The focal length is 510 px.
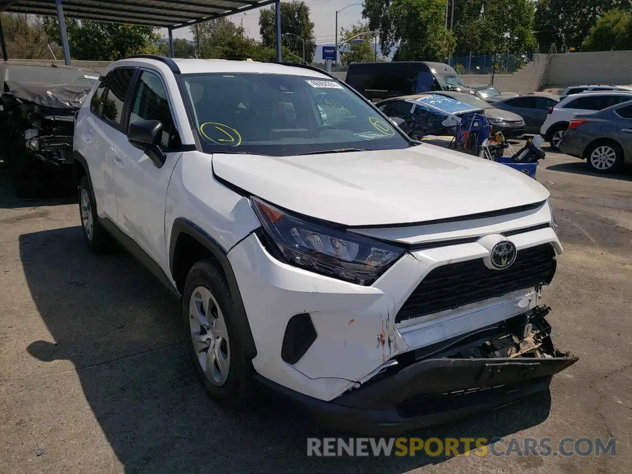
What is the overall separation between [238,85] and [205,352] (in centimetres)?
182

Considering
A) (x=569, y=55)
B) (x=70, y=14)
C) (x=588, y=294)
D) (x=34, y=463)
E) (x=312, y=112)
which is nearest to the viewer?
(x=34, y=463)

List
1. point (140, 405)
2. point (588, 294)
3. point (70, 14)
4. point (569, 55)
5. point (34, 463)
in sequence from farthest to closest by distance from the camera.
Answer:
point (569, 55) → point (70, 14) → point (588, 294) → point (140, 405) → point (34, 463)

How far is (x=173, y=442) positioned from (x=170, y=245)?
3.51ft

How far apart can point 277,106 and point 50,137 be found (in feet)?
14.9

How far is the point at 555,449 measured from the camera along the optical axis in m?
2.61

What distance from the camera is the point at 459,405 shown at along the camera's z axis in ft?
7.76

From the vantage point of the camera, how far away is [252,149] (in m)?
3.04

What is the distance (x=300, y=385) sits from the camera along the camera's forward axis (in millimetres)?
2195

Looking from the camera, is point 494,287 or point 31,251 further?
point 31,251

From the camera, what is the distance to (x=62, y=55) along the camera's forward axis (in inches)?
1247

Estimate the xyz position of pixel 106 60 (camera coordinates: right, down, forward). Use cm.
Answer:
(-1060, -893, 2586)

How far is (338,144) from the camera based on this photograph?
3.35 meters

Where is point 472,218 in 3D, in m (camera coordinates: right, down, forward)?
(0.71, -0.08, 2.32)

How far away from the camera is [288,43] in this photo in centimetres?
7044

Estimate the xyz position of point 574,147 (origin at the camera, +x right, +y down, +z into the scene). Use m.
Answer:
(5.43, -1.87, 10.76)

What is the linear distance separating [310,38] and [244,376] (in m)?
75.0

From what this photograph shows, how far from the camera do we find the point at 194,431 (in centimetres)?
266

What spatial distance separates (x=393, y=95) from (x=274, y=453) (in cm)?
1507

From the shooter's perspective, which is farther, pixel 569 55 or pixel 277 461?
pixel 569 55

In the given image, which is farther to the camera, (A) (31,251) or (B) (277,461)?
(A) (31,251)

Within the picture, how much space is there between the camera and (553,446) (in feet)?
8.62

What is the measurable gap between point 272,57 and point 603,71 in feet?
84.8
